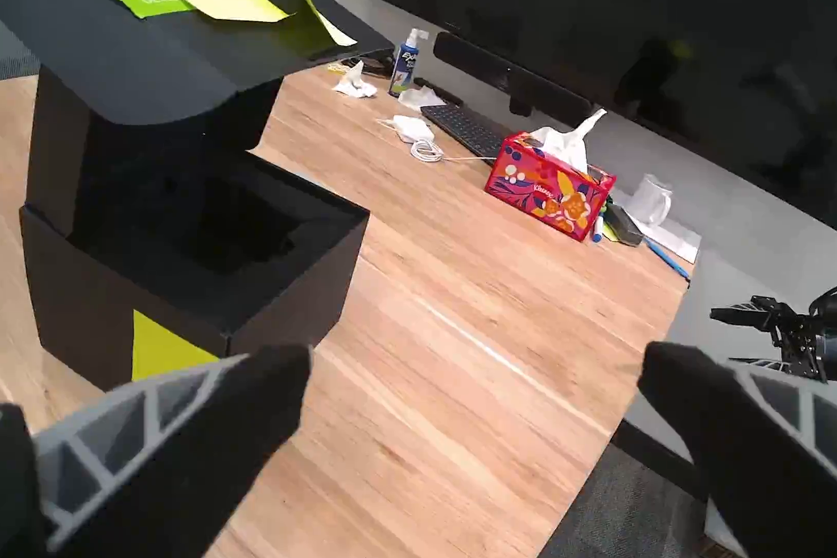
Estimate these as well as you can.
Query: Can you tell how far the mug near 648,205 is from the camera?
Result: It's about 1.173 m away.
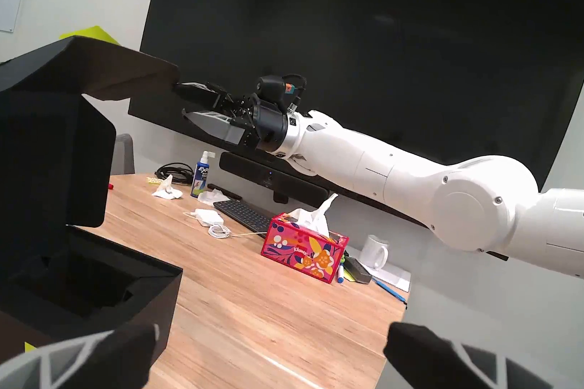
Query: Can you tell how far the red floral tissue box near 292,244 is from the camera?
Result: It's about 1.013 m away.
